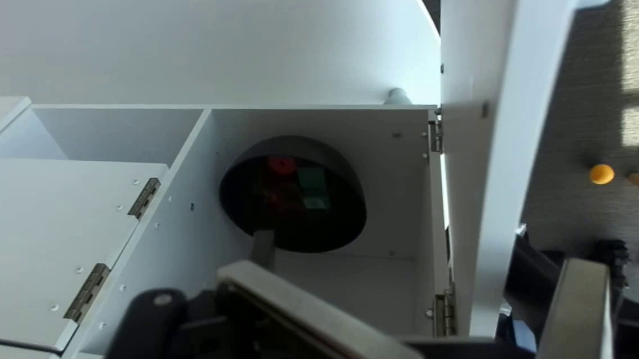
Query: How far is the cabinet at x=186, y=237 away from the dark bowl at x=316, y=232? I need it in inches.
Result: ~6.6 inches
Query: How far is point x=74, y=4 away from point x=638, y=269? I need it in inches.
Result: ~90.3 inches
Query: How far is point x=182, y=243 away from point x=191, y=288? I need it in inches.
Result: ~2.2 inches
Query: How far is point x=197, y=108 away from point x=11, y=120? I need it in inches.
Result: ~9.2 inches
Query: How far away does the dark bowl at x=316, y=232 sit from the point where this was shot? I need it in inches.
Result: The dark bowl at x=316, y=232 sits about 20.4 inches away.
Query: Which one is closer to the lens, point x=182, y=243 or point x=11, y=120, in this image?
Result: Point x=182, y=243 sits closer.
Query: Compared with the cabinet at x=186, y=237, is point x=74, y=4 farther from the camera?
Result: yes
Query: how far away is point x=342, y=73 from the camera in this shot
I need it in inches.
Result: Close to 19.9 inches.
